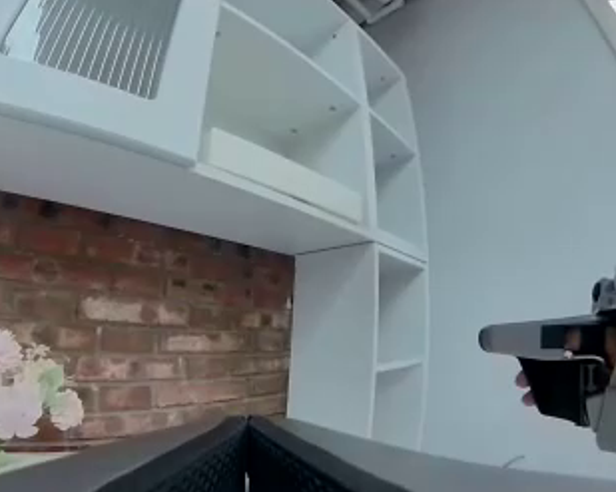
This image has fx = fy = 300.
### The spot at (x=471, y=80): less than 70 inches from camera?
yep

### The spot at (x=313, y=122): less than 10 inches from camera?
nope

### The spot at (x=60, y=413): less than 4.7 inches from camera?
nope

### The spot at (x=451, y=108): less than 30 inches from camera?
nope

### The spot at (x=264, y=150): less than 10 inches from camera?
nope

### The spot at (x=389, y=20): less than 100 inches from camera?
yep

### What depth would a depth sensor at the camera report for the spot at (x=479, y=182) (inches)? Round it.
43

